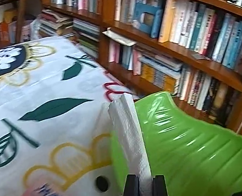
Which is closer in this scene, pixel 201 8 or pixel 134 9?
pixel 201 8

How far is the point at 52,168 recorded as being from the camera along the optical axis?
23.2 cm

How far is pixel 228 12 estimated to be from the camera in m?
0.68

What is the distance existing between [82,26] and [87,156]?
117.5 cm

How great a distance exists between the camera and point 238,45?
698 millimetres

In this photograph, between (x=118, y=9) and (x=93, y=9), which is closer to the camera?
(x=118, y=9)

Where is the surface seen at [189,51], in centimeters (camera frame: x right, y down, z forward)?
(27.5, -19.5, 84.2)

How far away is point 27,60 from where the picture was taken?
0.42 metres

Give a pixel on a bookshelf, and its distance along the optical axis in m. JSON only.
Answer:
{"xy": [181, 0], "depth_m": 0.794}

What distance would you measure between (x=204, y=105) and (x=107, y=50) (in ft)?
2.06

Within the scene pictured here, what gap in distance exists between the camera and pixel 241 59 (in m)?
0.71

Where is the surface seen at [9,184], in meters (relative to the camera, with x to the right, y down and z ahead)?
(-0.129, 0.092, 0.208)

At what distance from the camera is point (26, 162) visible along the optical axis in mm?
233

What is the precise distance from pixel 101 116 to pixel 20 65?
22.5cm

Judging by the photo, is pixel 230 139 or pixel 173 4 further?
pixel 173 4

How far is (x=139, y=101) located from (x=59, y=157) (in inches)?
4.69

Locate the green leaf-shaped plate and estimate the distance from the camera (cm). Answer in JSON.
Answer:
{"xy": [198, 158], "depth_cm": 25.2}

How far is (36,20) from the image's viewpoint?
5.454 feet

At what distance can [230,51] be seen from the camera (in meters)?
0.73

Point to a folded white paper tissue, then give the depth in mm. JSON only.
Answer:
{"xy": [131, 141], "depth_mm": 131}
